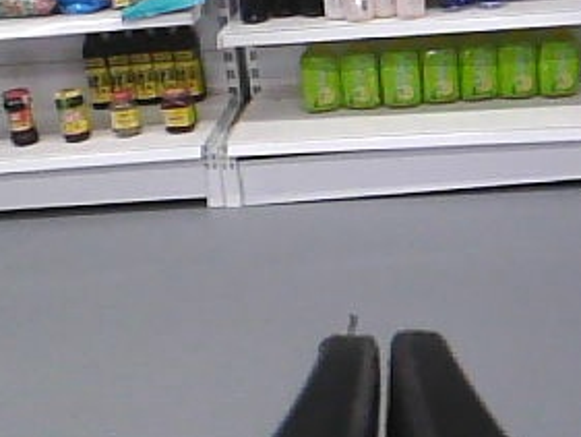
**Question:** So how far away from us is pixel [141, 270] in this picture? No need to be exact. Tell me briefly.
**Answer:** Roughly 7 feet.

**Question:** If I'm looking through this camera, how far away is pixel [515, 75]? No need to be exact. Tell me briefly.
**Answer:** Estimated at 8 feet.

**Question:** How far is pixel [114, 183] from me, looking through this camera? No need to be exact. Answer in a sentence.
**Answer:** The depth is 8 feet.

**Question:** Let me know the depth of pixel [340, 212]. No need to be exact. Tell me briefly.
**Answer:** Roughly 8 feet from the viewpoint.

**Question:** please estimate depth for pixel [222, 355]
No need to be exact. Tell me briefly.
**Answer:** Around 6 feet.

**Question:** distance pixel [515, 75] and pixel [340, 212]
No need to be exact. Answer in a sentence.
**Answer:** My estimate is 2 feet.

